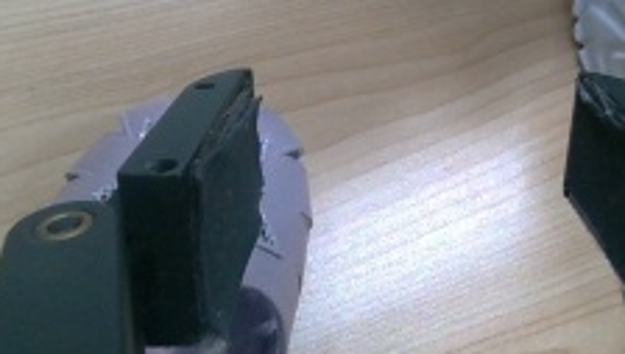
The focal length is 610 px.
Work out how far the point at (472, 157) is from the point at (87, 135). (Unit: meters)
0.135 meters.
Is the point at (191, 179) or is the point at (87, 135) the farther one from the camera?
The point at (87, 135).
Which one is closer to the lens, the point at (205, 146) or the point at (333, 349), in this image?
The point at (205, 146).
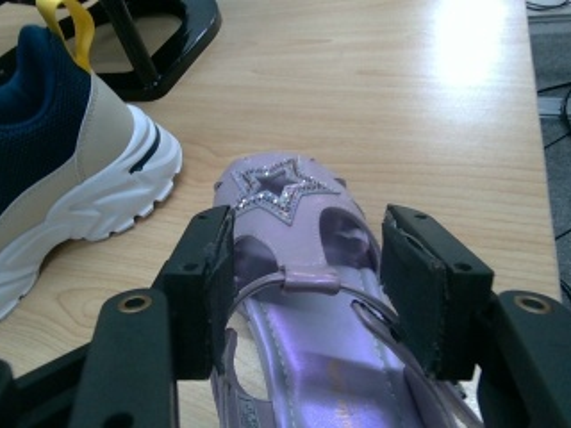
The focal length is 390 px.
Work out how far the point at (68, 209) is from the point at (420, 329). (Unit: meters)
0.195 meters.
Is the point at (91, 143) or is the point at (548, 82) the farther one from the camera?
The point at (548, 82).
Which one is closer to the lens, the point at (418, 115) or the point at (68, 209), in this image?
The point at (68, 209).
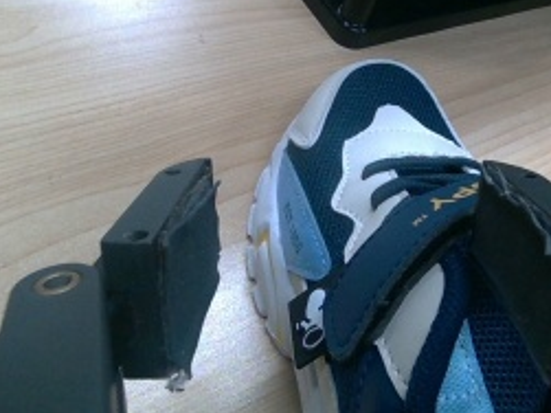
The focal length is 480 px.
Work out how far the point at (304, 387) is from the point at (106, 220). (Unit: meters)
0.099 meters.
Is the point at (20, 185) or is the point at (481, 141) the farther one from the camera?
The point at (481, 141).
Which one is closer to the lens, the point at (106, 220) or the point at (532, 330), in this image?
The point at (532, 330).
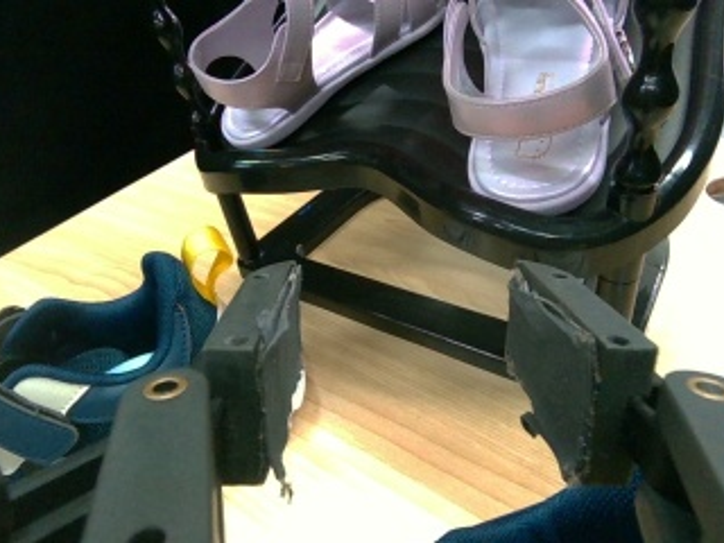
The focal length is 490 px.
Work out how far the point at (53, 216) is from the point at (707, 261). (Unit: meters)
1.170 meters.
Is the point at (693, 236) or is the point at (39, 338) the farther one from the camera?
The point at (693, 236).
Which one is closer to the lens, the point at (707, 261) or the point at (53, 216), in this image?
The point at (707, 261).
